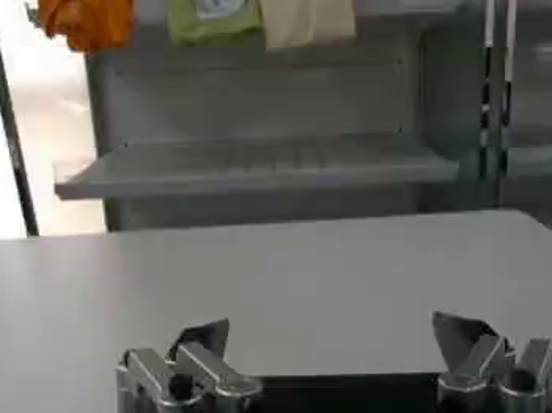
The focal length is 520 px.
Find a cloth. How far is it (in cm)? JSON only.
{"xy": [307, 7], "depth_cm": 106.3}
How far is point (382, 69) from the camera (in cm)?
146.5
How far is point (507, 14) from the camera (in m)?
0.98
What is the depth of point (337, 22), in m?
1.07
